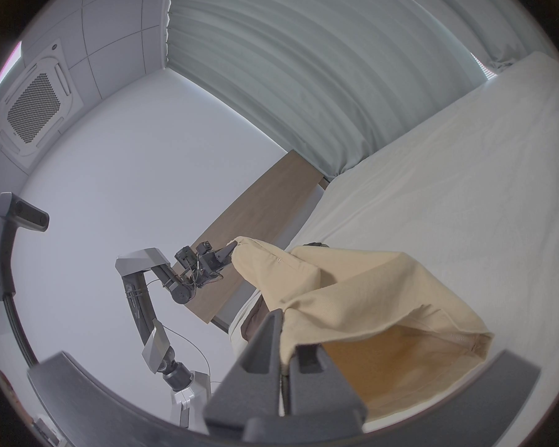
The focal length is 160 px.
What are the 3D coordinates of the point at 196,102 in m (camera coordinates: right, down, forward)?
(-0.848, -1.238, 1.296)

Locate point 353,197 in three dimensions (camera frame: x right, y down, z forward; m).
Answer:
(0.373, -0.132, 0.764)

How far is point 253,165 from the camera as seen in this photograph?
1.314 m

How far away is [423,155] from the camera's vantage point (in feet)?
1.497

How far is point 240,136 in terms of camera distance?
1.354m

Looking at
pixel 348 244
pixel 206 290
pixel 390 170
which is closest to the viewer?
pixel 348 244

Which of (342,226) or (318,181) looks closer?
(342,226)

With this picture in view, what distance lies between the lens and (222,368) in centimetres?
79.0

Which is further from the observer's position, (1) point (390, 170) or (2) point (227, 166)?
(2) point (227, 166)

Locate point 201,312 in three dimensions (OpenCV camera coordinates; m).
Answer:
(-0.480, 0.541, 0.838)

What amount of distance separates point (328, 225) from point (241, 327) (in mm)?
618

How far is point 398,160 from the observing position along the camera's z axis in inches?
23.96

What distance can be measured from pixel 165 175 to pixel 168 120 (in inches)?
24.49

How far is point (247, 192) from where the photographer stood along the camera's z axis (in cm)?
116.2

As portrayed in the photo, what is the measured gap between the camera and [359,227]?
21.06 inches

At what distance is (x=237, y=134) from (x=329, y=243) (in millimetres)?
1295

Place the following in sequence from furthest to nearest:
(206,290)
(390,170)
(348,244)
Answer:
(206,290), (390,170), (348,244)

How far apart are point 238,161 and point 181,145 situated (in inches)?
19.99

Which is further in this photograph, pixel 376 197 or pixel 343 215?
pixel 343 215

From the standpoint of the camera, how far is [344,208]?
761mm

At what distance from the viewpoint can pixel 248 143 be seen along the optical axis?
4.461ft

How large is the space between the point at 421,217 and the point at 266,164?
4.117 ft

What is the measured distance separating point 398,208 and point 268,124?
1.317 meters
